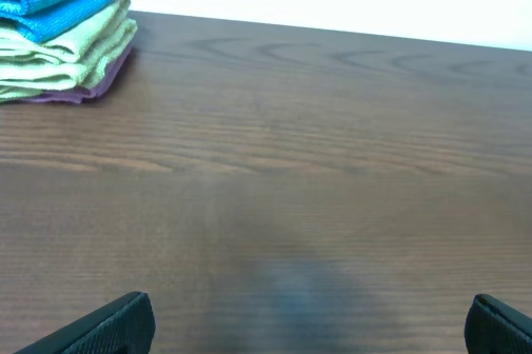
1. how far do the fingers have to go forward to get to the cloth @ [41, 25]
Report lengths in centimeters. Round it.
Still 24 cm.
2. How far is the cloth @ [41, 25] laterally from where the fingertips are? Report lengths in centimeters. Round it.
About 22 cm to the left, I think.
